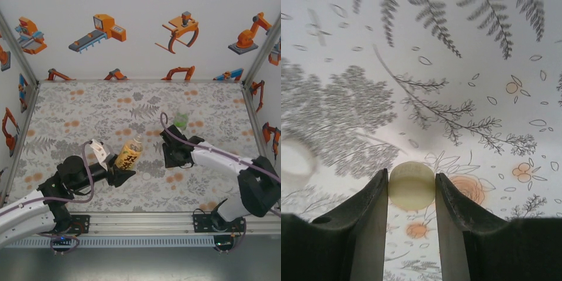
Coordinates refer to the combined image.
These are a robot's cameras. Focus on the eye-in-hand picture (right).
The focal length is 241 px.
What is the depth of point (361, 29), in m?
0.147
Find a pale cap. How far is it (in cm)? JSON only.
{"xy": [411, 188], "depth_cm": 13.9}
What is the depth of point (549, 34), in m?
0.139
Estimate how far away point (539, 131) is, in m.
0.166
